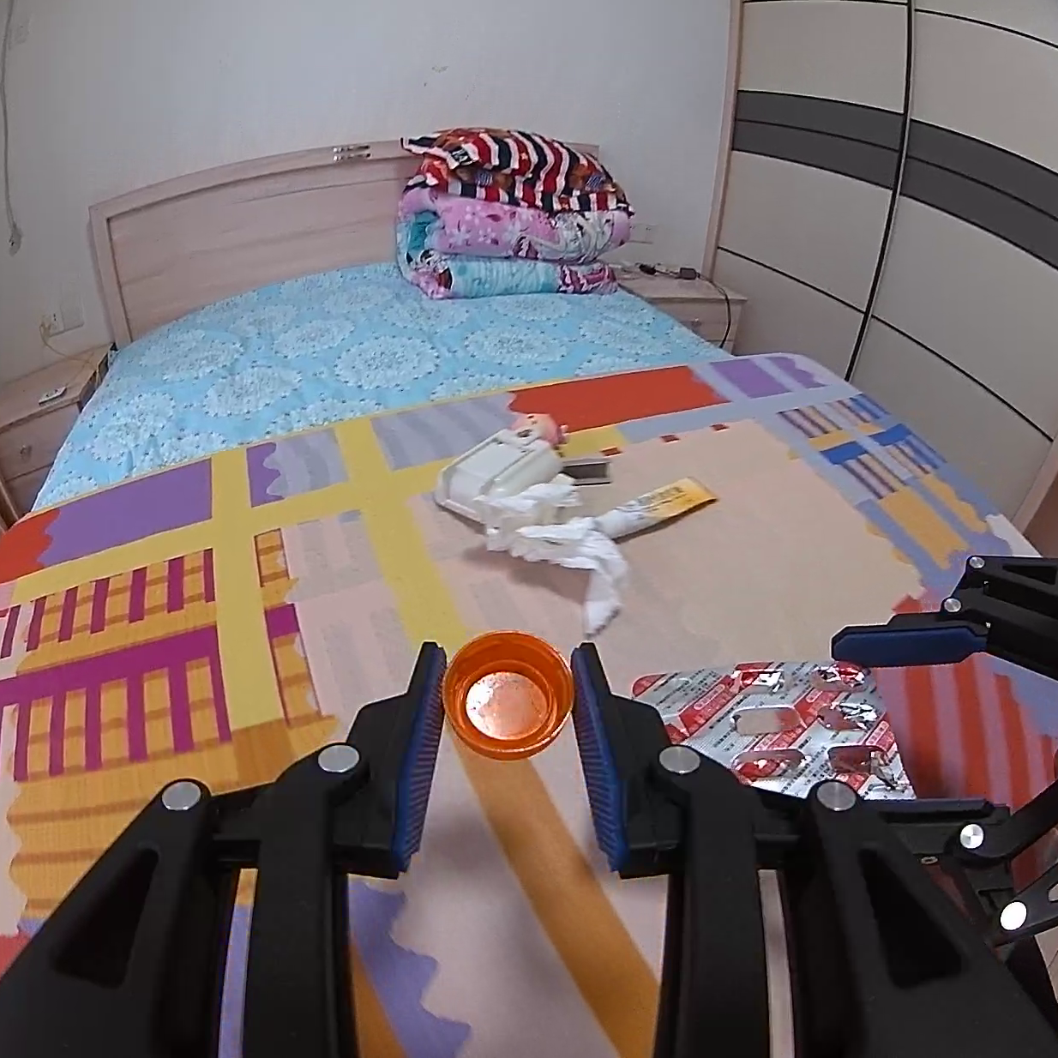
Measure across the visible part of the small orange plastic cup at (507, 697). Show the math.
True size ≈ 3.0 cm
Endpoints: (507, 631), (507, 759)
Apparent size = 759 - 631 = 128 px
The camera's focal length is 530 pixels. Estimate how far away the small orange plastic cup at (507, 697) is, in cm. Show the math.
Depth = focal length · true size / apparent size = 530 · 3.0 / 128 = 12.4 cm
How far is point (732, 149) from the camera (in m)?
1.674
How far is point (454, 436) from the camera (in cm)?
34.2
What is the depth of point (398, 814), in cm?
7.0
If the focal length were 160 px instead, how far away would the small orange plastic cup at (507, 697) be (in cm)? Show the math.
Depth = focal length · true size / apparent size = 160 · 3.0 / 128 = 3.8 cm
